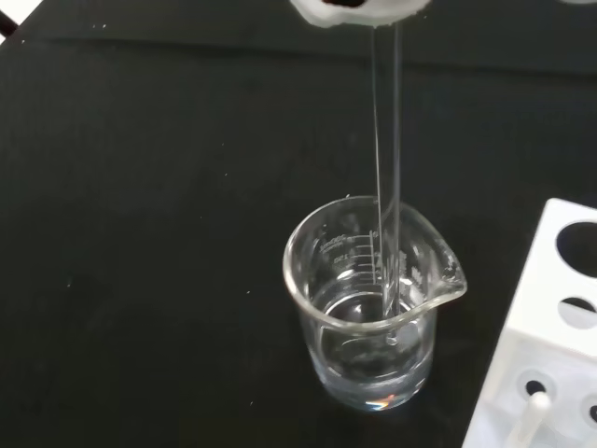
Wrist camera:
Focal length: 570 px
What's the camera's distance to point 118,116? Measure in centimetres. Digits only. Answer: 46.4
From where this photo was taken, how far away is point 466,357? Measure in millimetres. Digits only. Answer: 307
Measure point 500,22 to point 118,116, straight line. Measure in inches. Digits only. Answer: 12.7
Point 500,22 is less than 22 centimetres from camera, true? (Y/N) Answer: N
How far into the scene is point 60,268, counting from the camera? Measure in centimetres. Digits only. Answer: 37.8
